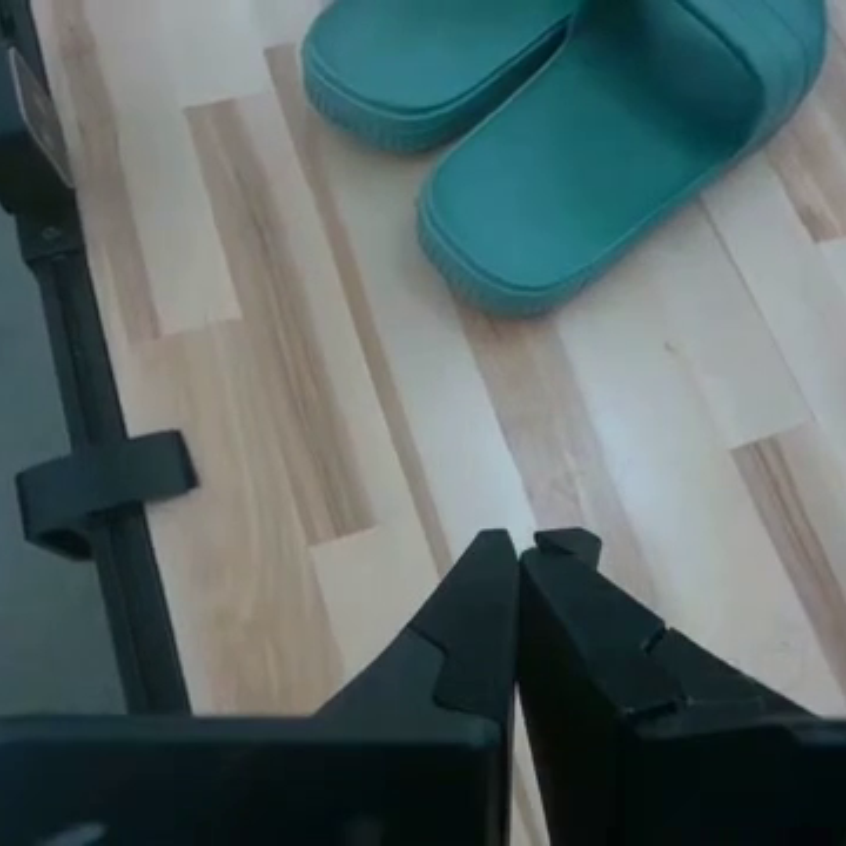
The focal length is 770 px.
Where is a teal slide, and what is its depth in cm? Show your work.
Pixel: (414, 62)
Endpoints: (304, 76), (529, 76)
Span in the image = 529 - 304 = 225 px
Real span: about 10.4 cm
Distance from the camera = focal length * real span / span in the image = 770 * 10.4 / 225 = 35.6 cm
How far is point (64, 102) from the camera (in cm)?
34.8
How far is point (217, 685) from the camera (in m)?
0.272
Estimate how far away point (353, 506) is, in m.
0.298
